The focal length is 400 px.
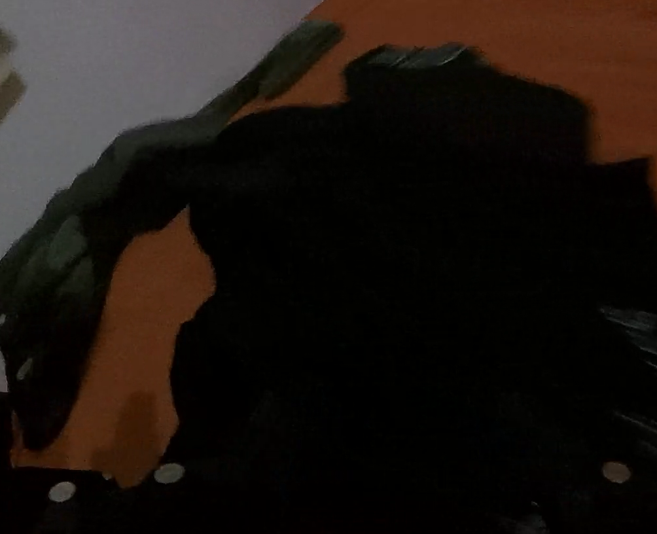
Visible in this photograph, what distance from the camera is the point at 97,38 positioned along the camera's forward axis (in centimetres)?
60.6

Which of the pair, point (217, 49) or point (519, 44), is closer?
point (519, 44)

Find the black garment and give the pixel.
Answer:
(396, 267)

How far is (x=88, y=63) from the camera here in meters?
0.62

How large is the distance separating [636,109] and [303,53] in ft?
1.61

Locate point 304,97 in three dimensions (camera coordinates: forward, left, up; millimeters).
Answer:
(502, 37, 225)

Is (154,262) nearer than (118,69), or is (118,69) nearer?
(154,262)

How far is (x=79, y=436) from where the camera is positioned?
37.5 centimetres

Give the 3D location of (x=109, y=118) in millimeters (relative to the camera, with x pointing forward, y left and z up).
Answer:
(693, 456, 300)

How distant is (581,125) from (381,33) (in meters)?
0.39

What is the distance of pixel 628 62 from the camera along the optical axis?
25.3 cm

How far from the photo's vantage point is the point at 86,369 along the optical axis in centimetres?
44.2

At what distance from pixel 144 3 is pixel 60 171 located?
0.37m

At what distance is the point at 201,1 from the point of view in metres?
0.67

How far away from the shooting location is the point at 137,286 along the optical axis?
46.6 cm

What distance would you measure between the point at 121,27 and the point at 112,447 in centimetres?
73.7

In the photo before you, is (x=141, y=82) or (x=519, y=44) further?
(x=141, y=82)

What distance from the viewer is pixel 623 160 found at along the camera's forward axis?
209 millimetres
